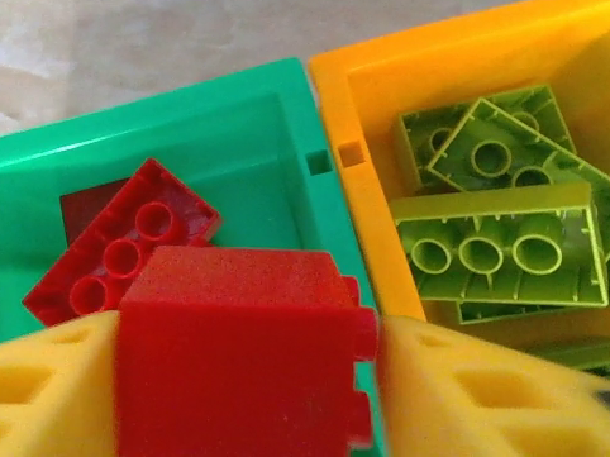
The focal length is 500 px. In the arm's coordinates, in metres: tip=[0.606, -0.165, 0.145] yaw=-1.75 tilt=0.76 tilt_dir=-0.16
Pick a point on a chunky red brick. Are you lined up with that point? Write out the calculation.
Chunky red brick: at (232, 336)
Spot straight below the gripper: (252, 339)
Offset right in the picture ≈ -0.003 m
Offset up in the picture ≈ 0.000 m
Picture right, in the arm's axes = (cos(yaw), sin(yaw)) = (cos(-1.75), sin(-1.75)) = (-0.178, -0.984)
Picture up, in the arm's axes = (-sin(yaw), cos(yaw)) = (0.984, -0.178)
Move = offset right × picture right + offset up × picture up = -0.003 × (-0.178, -0.984) + 0.000 × (0.984, -0.178) = (0.001, 0.003) m
Goal = tip + move = (0.606, -0.165) + (0.001, 0.003) = (0.607, -0.162) m
Length of the move = √(0.001² + 0.003²) = 0.003 m
Lined up (within 0.02 m)? 0.003 < 0.02, so yes
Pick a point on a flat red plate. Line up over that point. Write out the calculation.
Flat red plate: at (124, 252)
Spot straight below the gripper: (252, 339)
Offset right in the picture ≈ -0.044 m
Offset up in the picture ≈ 0.024 m
Picture right, in the arm's axes = (cos(yaw), sin(yaw)) = (cos(-1.75), sin(-1.75)) = (-0.178, -0.984)
Picture up, in the arm's axes = (-sin(yaw), cos(yaw)) = (0.984, -0.178)
Move = offset right × picture right + offset up × picture up = -0.044 × (-0.178, -0.984) + 0.024 × (0.984, -0.178) = (0.031, 0.039) m
Goal = tip + move = (0.606, -0.165) + (0.031, 0.039) = (0.637, -0.126) m
Length of the move = √(0.031² + 0.039²) = 0.050 m
Lined up before the move (within 0.02 m)? 0.050 ≥ 0.02, so no
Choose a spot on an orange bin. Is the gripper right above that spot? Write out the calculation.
Orange bin: at (460, 39)
Spot straight below the gripper: (252, 339)
Offset right in the picture ≈ 0.064 m
Offset up in the picture ≈ 0.086 m
Picture right, in the arm's axes = (cos(yaw), sin(yaw)) = (cos(-1.75), sin(-1.75)) = (-0.178, -0.984)
Picture up, in the arm's axes = (-sin(yaw), cos(yaw)) = (0.984, -0.178)
Move = offset right × picture right + offset up × picture up = 0.064 × (-0.178, -0.984) + 0.086 × (0.984, -0.178) = (0.073, -0.078) m
Goal = tip + move = (0.606, -0.165) + (0.073, -0.078) = (0.679, -0.243) m
Length of the move = √(0.073² + (-0.078)²) = 0.107 m
Lined up (within 0.02 m)? 0.107 ≥ 0.02, so no
